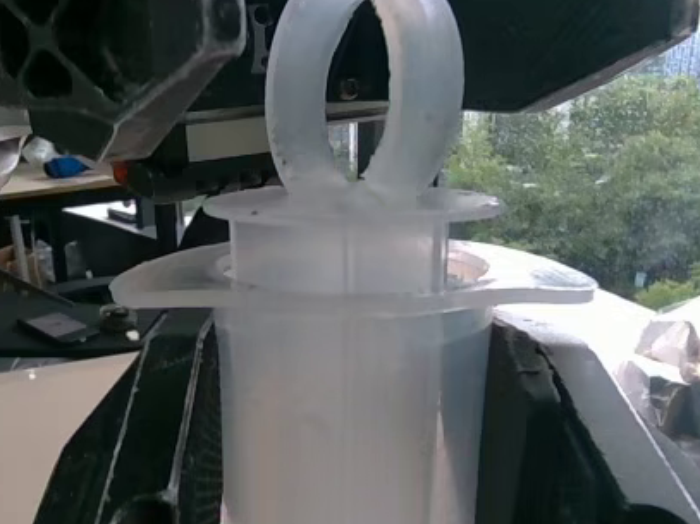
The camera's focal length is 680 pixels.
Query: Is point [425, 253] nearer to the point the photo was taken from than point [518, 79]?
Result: Yes
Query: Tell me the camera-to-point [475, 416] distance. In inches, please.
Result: 3.3 in
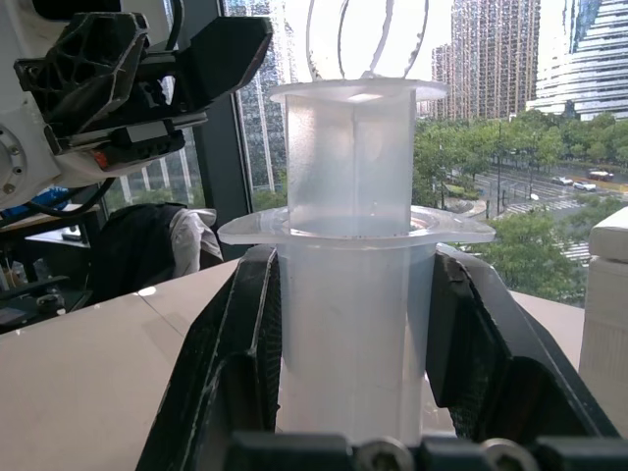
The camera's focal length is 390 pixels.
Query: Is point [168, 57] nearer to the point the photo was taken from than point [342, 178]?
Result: No
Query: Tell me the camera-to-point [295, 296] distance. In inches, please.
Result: 3.4 in
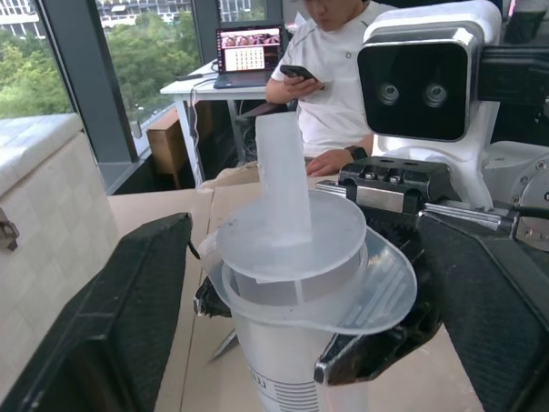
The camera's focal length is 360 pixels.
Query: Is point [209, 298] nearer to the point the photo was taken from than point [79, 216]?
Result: Yes
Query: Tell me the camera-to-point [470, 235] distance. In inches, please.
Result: 3.0 in
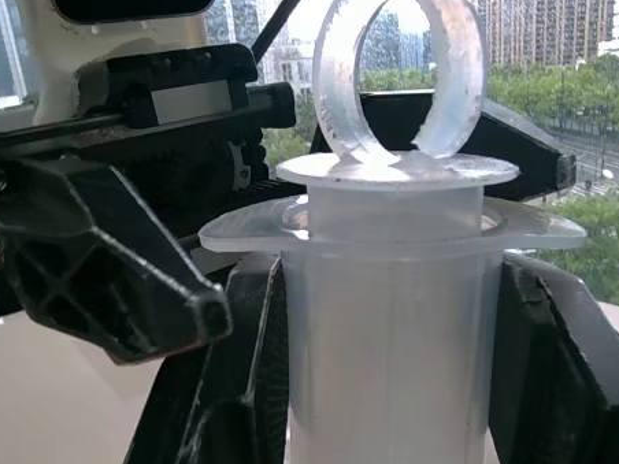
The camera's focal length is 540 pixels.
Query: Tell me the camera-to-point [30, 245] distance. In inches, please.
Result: 3.0 in
